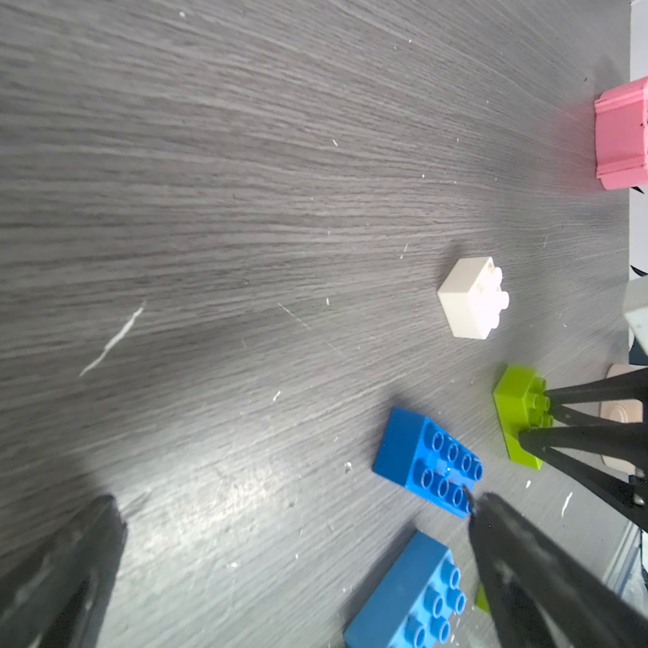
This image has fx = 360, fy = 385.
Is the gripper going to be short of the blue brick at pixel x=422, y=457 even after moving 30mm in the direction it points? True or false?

true

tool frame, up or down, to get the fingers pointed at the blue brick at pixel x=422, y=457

down

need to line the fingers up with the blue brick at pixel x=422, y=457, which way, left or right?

right

